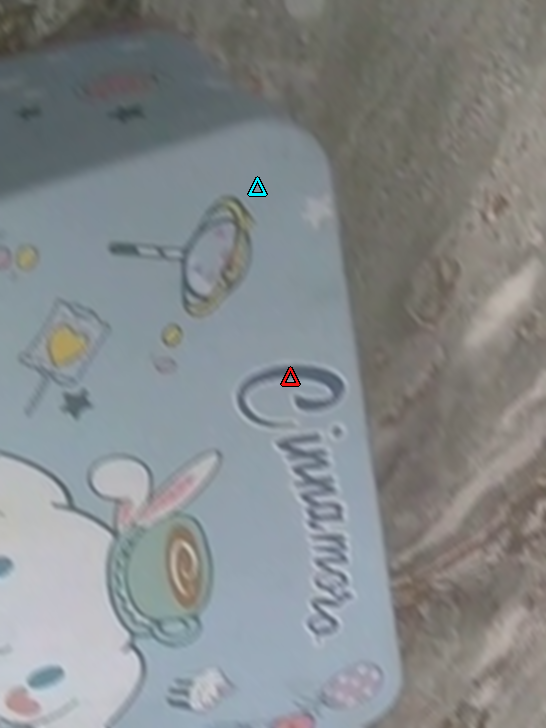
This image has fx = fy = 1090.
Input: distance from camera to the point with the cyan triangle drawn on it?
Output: about 19.6 cm
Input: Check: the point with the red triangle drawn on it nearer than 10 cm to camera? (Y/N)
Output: N
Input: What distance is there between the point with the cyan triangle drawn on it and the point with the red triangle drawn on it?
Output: about 4.1 cm
